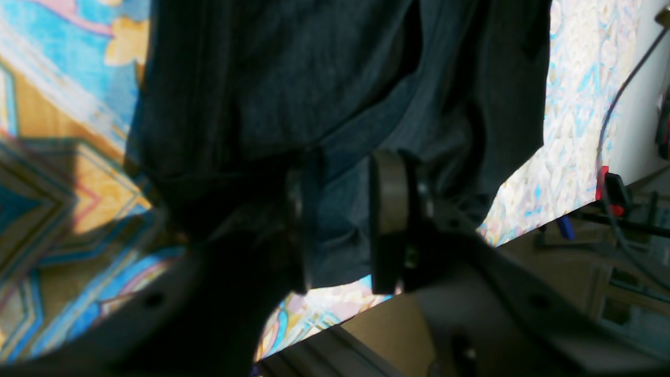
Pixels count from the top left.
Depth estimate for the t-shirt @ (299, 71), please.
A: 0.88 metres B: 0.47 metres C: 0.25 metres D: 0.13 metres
D
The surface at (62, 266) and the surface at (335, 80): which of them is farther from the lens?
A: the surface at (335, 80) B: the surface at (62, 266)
A
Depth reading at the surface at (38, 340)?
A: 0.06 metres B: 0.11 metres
B
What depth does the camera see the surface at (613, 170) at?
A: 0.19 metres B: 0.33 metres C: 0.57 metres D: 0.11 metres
C
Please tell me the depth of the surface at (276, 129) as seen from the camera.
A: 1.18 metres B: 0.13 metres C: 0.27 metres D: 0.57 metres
B
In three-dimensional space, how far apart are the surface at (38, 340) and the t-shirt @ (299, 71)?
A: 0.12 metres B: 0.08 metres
A
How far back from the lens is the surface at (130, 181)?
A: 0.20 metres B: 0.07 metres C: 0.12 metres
C
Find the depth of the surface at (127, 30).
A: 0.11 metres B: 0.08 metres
A
